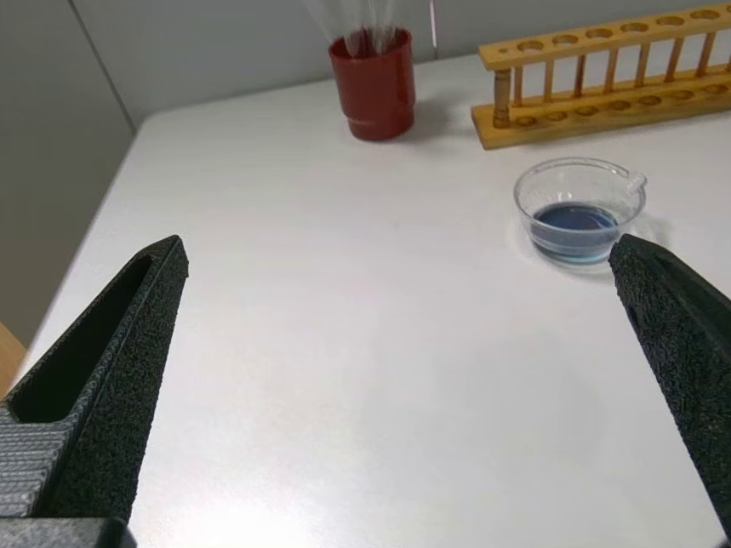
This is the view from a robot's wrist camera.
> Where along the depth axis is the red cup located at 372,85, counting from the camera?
51.6 cm.
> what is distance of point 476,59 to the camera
63.8 cm.
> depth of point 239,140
59.9 cm.
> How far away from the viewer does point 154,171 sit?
59.0 cm.
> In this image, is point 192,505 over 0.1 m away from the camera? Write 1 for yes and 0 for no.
1
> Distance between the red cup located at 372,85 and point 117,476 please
48.1 cm.
